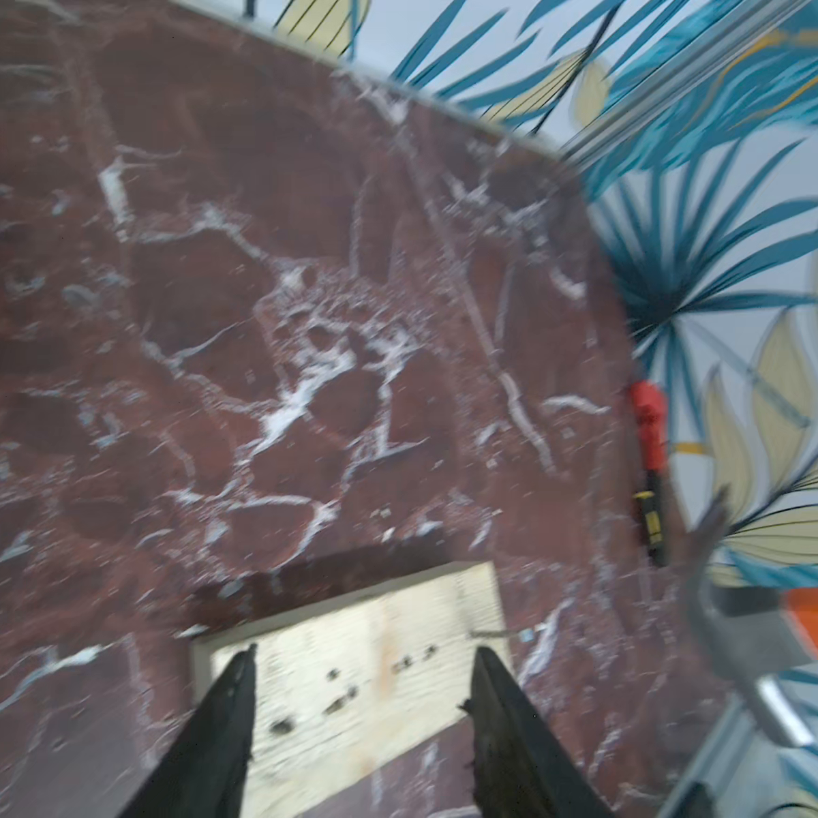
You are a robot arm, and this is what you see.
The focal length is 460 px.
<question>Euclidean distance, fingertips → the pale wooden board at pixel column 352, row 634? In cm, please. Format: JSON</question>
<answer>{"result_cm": 17.7}</answer>
